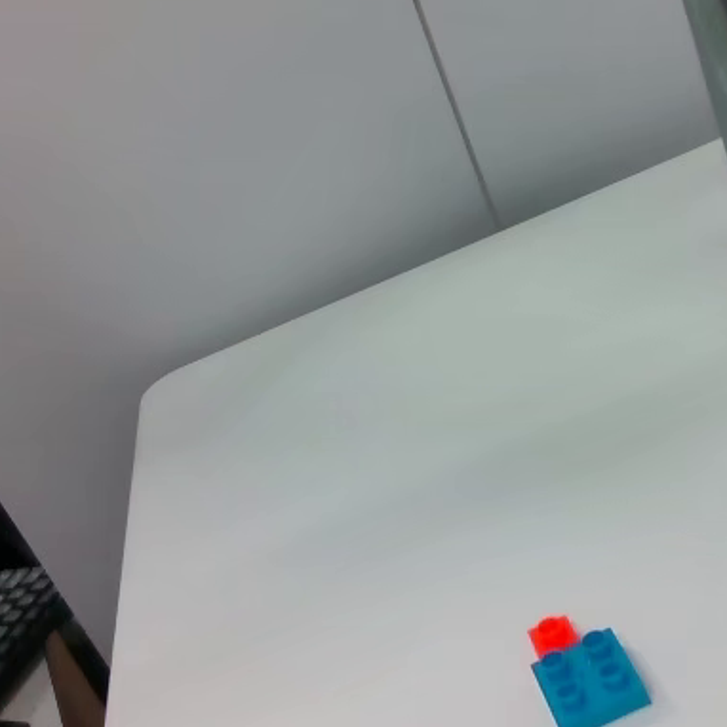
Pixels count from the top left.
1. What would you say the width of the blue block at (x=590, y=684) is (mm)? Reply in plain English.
For the blue block at (x=590, y=684), the width is 30mm.
